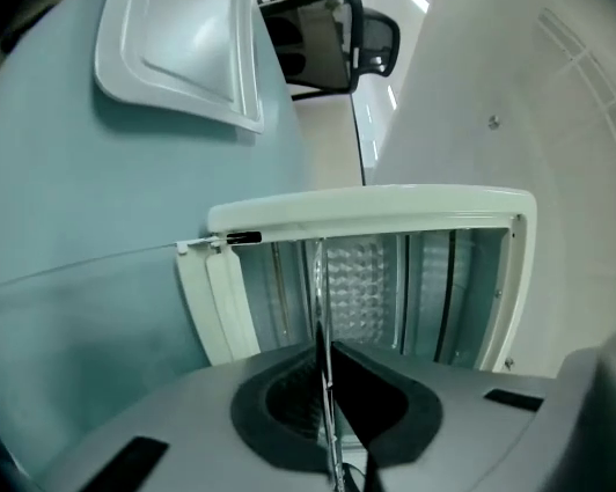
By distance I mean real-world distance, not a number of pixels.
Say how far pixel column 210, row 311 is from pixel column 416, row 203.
14.4 cm
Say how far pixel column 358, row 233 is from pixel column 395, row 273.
28.6 cm
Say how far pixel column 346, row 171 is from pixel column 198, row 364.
84.3 cm
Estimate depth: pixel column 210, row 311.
10.4 cm
